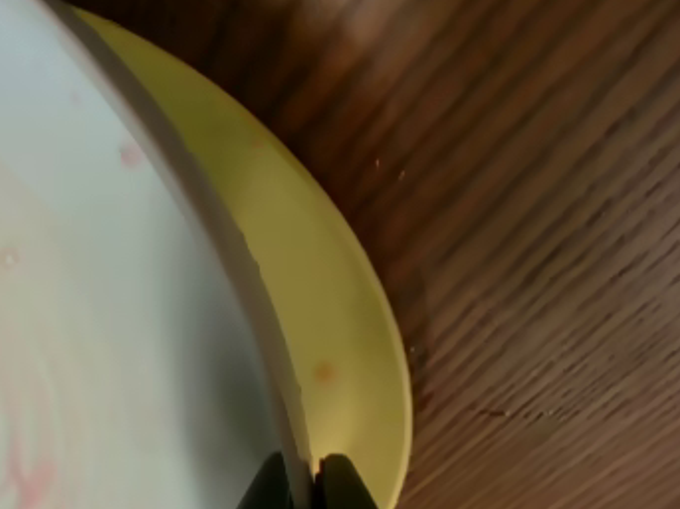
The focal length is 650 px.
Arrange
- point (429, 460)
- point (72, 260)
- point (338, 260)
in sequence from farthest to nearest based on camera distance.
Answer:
point (429, 460)
point (338, 260)
point (72, 260)

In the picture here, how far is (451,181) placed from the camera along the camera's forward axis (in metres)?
0.134

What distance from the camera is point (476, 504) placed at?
0.568 feet

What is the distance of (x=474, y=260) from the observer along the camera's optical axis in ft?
0.465

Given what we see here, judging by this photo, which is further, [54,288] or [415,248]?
[415,248]

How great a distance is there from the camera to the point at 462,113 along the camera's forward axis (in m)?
0.128

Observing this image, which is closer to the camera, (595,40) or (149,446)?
(149,446)

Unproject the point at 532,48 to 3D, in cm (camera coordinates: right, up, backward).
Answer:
(3.6, 3.8, -12.1)

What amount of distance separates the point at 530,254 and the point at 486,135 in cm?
2.8

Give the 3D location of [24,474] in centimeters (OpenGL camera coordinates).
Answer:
(-5.2, -3.7, -10.4)

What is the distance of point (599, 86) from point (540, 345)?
0.192 ft

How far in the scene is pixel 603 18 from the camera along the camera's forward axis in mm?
117

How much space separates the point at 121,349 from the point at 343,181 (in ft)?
0.208

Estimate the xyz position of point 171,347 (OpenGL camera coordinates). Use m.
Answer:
(-0.024, -0.013, -0.089)

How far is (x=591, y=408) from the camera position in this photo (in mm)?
155

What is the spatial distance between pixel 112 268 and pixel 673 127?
0.343 ft

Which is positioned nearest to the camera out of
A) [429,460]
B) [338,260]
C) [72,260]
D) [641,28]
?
[72,260]

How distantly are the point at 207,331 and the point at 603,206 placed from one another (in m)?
0.087

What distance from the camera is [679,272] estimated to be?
137mm

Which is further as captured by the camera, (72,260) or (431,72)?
(431,72)

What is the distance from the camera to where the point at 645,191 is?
13.0 cm

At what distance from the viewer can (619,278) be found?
0.139m

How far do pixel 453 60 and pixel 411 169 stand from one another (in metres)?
0.023
